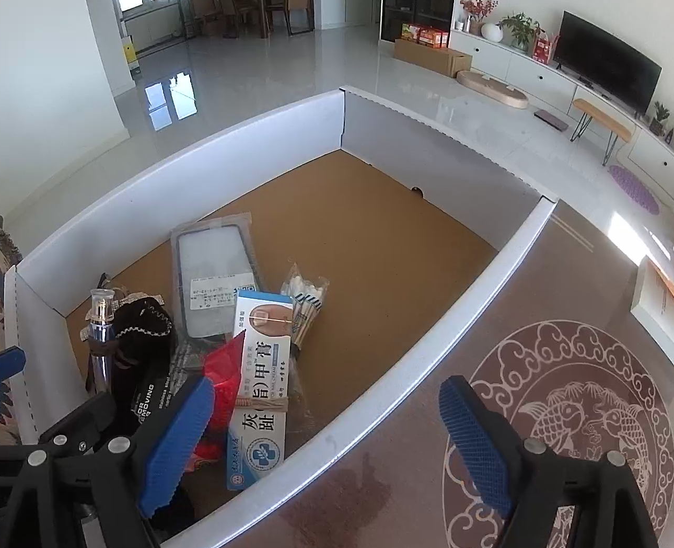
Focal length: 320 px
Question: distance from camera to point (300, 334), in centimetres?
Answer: 25.1

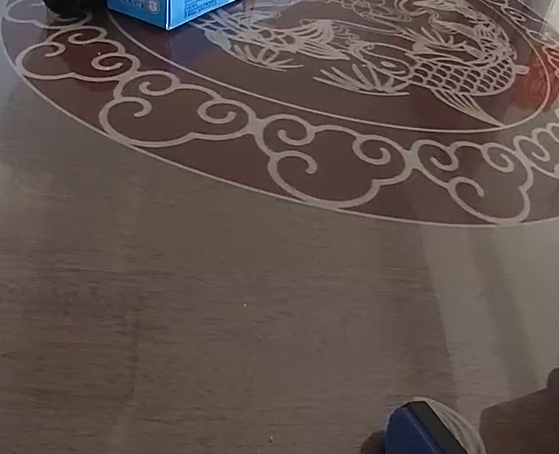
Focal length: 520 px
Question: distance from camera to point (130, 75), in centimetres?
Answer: 20.3

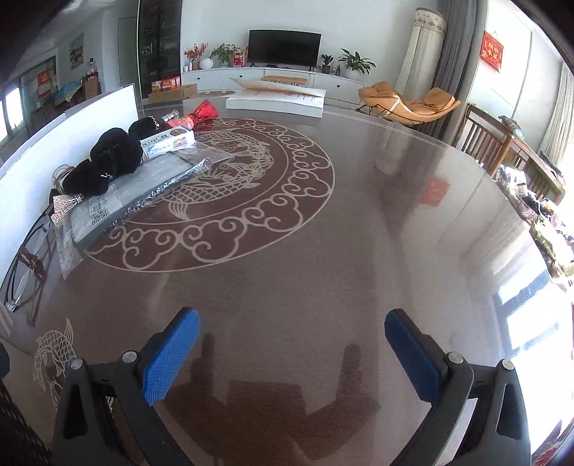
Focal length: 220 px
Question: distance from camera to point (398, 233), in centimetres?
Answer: 20.0

